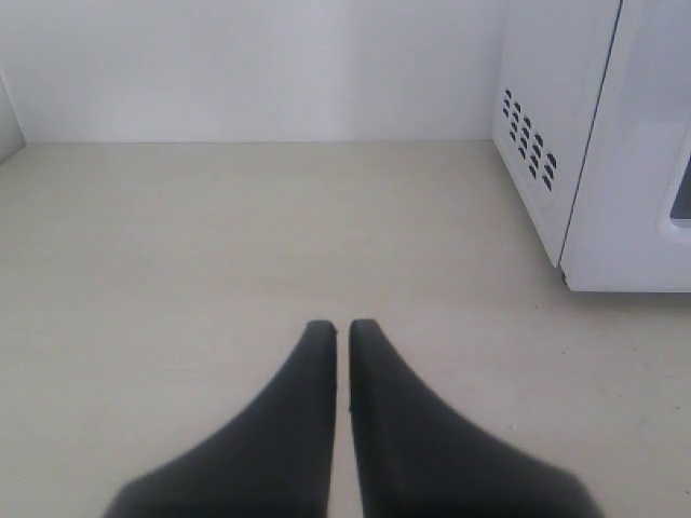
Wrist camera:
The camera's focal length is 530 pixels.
point-to-point distance point (x=380, y=55)–point (x=446, y=430) (centimeters): 57.1
point-to-point distance point (x=52, y=312)–point (x=172, y=331) (centimeters): 9.6
point-to-point distance point (x=408, y=140)–point (x=476, y=195) (centimeters): 14.2
point (x=204, y=51) range from camera (centimeters): 60.1
